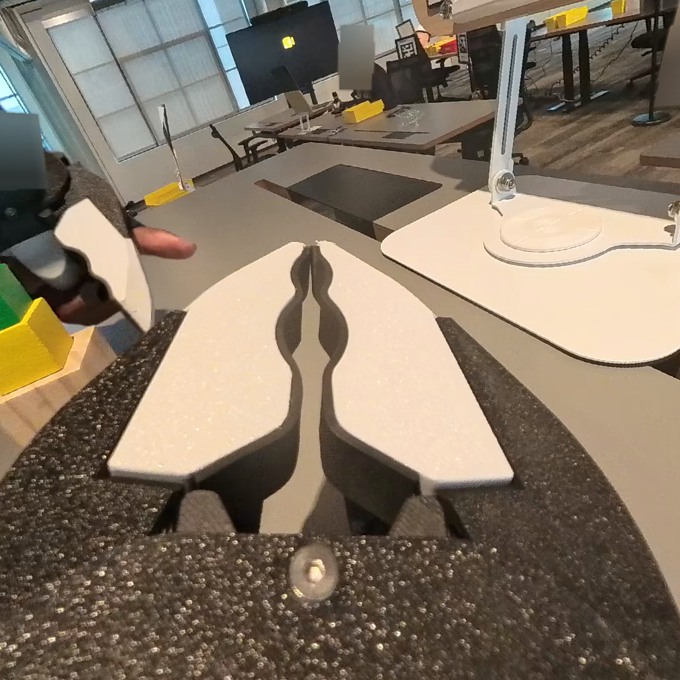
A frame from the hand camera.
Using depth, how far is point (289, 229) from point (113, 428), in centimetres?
42.9 cm

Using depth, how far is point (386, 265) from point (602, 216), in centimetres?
15.2 cm

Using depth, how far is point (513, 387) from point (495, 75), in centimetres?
392.4 cm

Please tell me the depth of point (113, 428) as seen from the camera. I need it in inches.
2.7 in

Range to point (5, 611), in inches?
2.0 in

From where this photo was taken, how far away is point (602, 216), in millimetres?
294 mm

